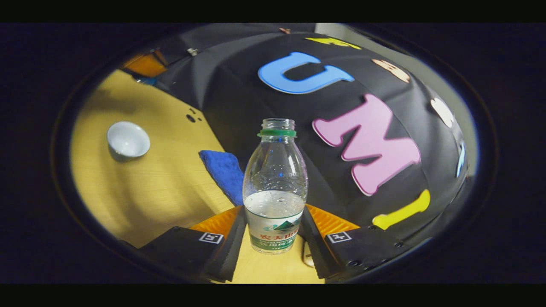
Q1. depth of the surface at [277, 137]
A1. About 4 inches.

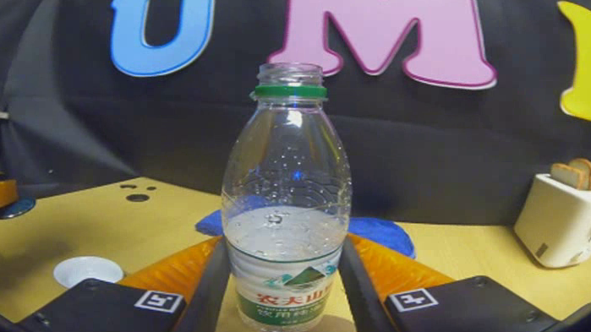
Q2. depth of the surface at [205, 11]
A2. About 15 inches.

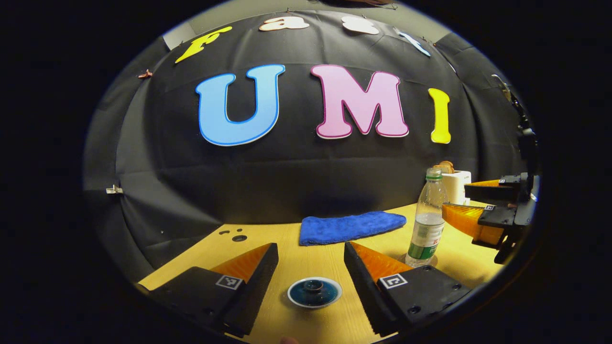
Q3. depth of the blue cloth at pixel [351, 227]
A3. About 19 inches.

